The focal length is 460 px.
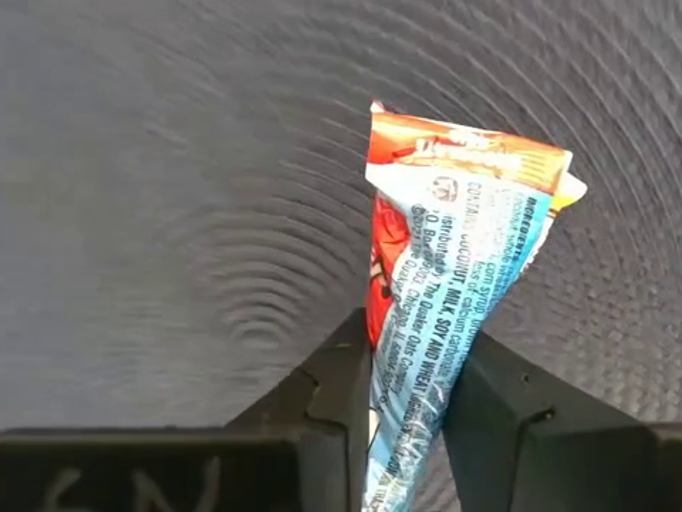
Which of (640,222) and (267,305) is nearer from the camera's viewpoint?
(640,222)

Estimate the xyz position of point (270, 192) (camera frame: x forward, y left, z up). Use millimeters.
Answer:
(141, 21, 19)

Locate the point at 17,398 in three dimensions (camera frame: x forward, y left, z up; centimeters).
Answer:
(19.1, 12.9, -5.7)

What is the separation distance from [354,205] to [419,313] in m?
0.06

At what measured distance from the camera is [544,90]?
115mm

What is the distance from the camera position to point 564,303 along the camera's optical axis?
128mm

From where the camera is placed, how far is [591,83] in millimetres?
112

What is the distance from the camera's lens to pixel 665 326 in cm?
12.2

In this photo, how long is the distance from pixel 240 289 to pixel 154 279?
1.25 inches

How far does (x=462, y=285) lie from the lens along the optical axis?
0.259ft

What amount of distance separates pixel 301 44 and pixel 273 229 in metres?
0.05

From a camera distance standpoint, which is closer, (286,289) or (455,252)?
(455,252)

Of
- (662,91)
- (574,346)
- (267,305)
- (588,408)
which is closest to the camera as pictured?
(588,408)

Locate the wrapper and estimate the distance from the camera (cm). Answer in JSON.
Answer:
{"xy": [412, 342], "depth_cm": 8.3}

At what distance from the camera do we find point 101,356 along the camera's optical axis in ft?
0.57

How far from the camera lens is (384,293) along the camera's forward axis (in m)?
0.09

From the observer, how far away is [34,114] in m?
0.15
